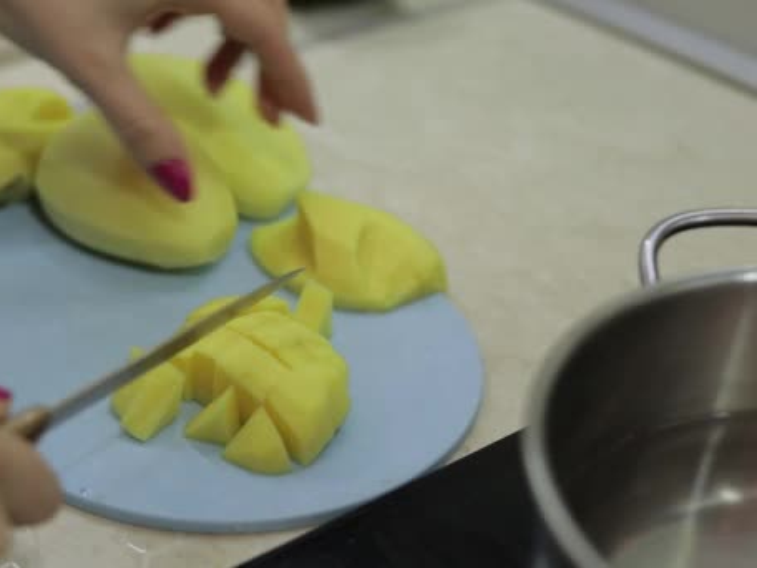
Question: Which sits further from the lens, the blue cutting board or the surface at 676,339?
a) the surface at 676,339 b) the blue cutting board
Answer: b

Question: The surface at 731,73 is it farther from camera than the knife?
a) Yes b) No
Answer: a

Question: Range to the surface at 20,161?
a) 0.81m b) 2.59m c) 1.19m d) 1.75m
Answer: a

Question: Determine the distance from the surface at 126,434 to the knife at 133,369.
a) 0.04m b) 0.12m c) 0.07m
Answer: c

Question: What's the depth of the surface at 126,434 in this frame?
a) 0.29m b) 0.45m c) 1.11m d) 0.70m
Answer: d

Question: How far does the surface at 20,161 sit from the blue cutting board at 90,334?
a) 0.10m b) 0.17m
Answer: a

